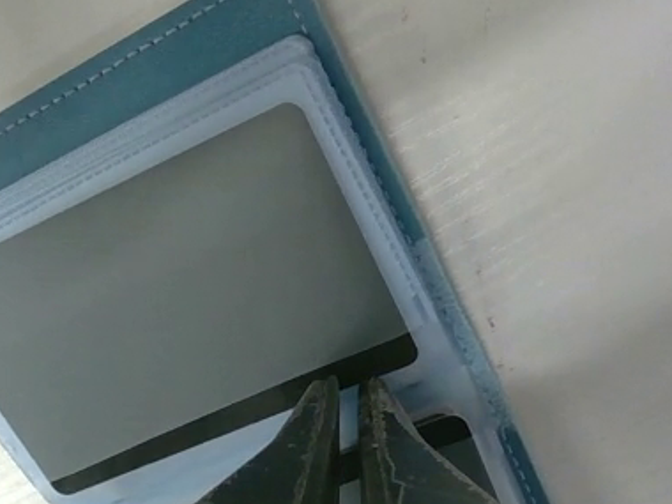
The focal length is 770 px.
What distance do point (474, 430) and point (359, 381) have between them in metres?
0.03

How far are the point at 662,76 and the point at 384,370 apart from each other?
7.3 cm

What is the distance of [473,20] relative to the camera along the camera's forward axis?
14.0 centimetres

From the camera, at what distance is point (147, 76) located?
0.15m

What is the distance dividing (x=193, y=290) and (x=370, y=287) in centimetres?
3.4

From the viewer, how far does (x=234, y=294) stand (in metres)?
0.15

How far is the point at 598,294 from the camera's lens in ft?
0.47

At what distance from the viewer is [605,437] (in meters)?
0.15

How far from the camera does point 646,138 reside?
0.14 m

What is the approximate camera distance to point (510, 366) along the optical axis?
0.15 meters

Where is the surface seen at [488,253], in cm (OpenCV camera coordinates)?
(3.0, 0.0, 14.7)

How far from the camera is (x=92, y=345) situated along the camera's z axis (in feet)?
0.50

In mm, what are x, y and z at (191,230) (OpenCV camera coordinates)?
(-27, -4, 144)

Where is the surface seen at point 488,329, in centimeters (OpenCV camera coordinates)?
(3.0, 1.5, 15.0)

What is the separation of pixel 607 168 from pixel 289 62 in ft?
0.20

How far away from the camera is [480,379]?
149mm

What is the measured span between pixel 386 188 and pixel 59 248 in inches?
2.52
